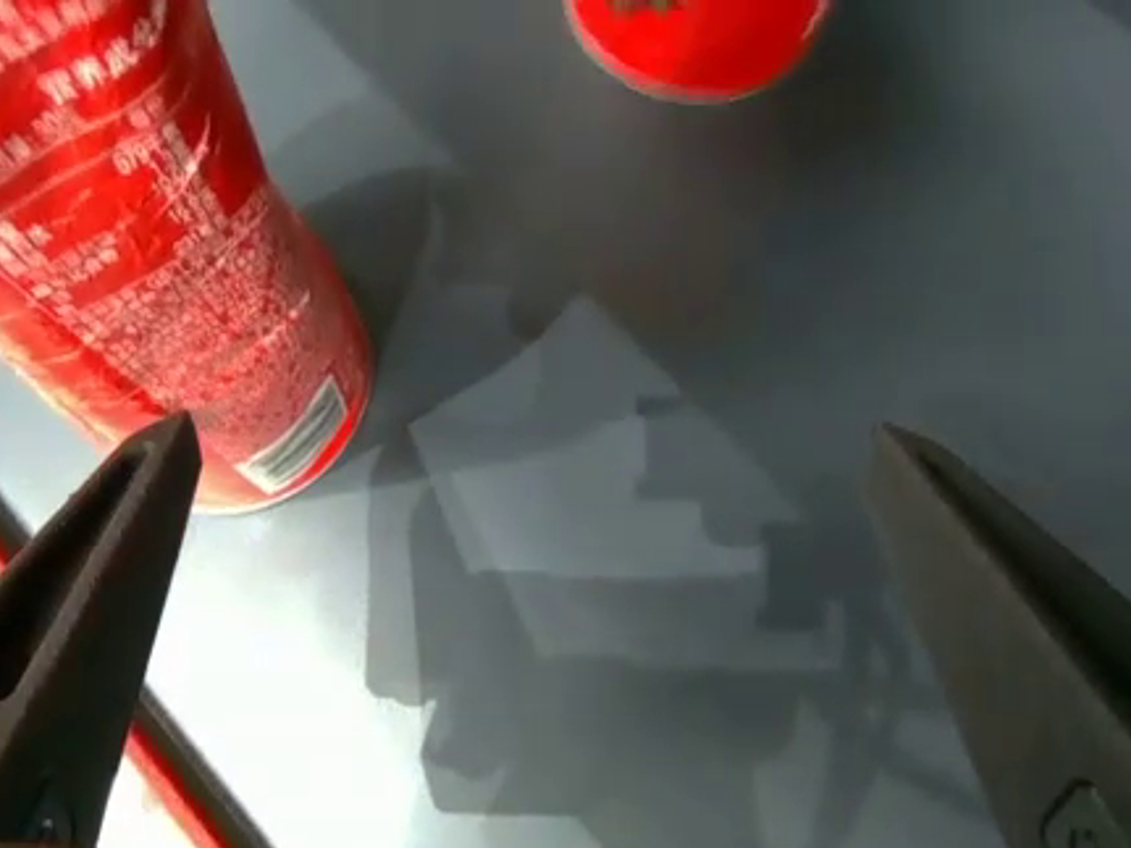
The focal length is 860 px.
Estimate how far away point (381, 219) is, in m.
0.229
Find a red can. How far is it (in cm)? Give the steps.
Location: (696, 51)
Edges: (589, 51), (806, 51)
Size in the image = 806 − 589 = 217 px
Real size ≈ 5.9 cm
Depth = focal length × real size / size in the image = 860 × 5.9 / 217 = 23.4 cm
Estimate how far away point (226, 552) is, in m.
0.208
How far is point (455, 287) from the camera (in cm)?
22.4
